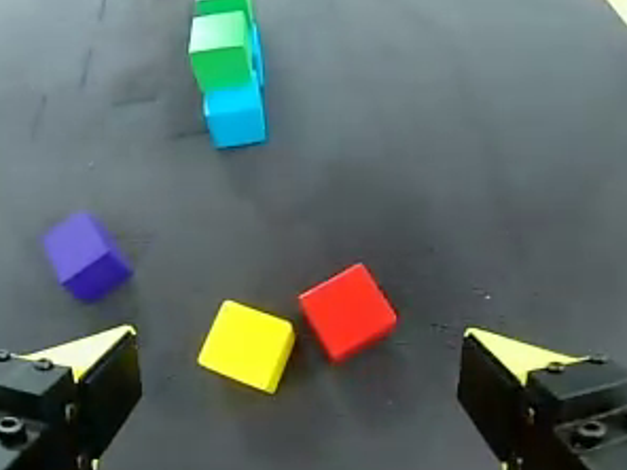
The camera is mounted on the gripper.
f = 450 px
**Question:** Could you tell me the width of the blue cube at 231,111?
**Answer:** 33 millimetres

